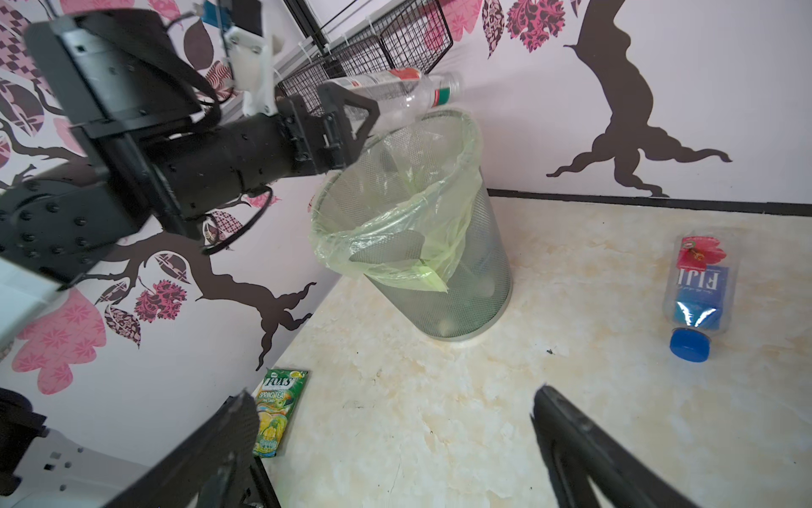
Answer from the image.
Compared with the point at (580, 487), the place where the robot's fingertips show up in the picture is higher.
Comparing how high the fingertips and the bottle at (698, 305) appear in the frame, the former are lower.
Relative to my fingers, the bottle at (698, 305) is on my right.
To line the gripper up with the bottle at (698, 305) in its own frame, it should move 13.8 inches right and 4.7 inches down.
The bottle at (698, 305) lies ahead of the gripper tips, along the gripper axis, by 7.6 inches.
